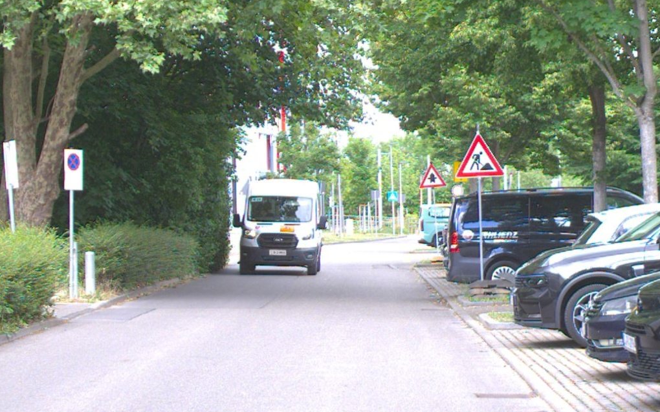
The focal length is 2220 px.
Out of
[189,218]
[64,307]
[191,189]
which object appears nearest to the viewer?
[64,307]

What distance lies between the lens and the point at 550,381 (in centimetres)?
2020

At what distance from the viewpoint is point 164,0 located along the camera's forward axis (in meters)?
35.6

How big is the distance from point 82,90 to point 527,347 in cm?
1955

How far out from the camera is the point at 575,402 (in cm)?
1804

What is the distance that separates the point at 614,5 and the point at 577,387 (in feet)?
48.5

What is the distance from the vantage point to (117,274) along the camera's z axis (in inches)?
1525

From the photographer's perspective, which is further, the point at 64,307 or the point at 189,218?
the point at 189,218

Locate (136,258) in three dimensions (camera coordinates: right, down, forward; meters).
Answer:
(-3.44, 0.93, 39.42)

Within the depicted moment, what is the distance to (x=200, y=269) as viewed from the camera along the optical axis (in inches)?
2002

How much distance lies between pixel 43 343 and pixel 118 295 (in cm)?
1031

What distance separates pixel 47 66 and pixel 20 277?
18.6 metres

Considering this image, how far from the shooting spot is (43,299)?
91.6 feet

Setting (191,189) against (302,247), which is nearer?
(191,189)

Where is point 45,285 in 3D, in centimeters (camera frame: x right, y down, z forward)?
(-358, 100, 2806)

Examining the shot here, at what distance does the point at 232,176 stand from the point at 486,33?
75.4 ft

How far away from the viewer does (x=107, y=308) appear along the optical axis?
35.3 metres

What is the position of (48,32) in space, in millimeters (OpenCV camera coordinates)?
(-5488, -3371, 43499)

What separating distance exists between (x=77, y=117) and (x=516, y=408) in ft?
86.3

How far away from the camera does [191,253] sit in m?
48.7

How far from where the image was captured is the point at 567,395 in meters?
18.7

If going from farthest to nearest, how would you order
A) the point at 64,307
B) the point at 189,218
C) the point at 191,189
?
the point at 189,218
the point at 191,189
the point at 64,307
